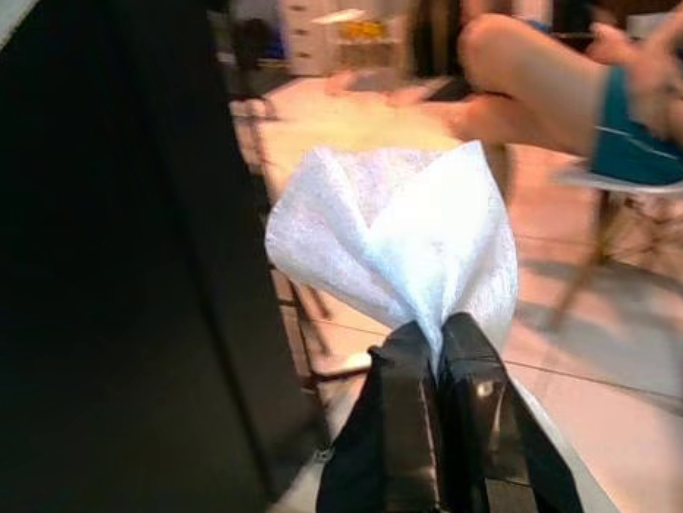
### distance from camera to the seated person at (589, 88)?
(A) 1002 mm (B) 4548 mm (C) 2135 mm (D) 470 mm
A

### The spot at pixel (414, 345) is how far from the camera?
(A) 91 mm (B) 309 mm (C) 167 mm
A

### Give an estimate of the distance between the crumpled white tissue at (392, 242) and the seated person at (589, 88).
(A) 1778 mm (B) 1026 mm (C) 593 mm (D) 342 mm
B

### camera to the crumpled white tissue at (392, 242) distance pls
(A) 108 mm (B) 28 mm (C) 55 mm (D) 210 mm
A

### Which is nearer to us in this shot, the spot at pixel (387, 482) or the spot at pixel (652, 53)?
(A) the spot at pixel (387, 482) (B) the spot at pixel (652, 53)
A

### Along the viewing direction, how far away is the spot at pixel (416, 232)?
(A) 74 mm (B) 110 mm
B

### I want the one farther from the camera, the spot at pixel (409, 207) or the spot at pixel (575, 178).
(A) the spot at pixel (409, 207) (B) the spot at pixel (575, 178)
B

